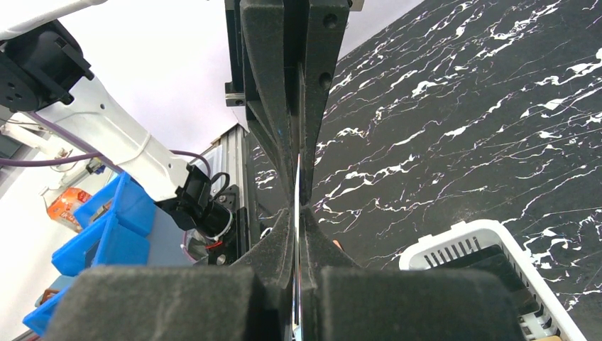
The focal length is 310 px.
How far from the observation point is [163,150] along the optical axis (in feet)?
1.52

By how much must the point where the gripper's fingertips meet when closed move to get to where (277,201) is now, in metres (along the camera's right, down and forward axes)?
(-0.042, 0.031, 0.407)

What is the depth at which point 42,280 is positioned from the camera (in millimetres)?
1954

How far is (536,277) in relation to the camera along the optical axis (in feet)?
0.82

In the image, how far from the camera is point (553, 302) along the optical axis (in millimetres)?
235

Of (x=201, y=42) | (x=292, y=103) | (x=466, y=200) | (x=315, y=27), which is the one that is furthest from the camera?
(x=201, y=42)

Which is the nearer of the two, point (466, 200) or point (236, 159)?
point (466, 200)

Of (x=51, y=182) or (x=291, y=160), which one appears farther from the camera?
(x=51, y=182)

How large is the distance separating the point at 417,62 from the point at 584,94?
0.858 feet

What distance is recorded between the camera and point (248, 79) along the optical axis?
7.95 inches

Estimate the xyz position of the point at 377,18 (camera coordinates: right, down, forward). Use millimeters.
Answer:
(171, -351, 690)

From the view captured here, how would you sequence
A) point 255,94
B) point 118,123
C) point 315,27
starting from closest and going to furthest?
1. point 315,27
2. point 255,94
3. point 118,123

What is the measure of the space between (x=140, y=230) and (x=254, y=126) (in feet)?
2.04

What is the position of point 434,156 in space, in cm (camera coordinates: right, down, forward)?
(18.4, -2.3, 42.4)

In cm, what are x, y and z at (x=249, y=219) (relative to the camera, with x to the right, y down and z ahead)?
(-9.7, 8.5, 57.4)

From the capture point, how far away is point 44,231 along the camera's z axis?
2.10m

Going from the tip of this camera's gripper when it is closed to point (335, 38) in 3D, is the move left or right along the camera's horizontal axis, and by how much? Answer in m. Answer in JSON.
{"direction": "right", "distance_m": 0.021}

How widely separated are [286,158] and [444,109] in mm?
364

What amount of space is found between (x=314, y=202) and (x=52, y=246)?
239.3cm

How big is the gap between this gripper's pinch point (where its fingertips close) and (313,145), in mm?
55

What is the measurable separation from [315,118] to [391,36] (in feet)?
1.88

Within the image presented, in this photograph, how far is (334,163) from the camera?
531mm

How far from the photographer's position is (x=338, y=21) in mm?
165

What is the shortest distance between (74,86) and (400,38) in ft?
1.90

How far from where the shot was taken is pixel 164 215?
764mm

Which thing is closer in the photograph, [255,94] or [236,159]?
[255,94]

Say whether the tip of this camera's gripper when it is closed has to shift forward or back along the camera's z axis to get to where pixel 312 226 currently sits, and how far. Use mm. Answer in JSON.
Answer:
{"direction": "back", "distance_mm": 33}
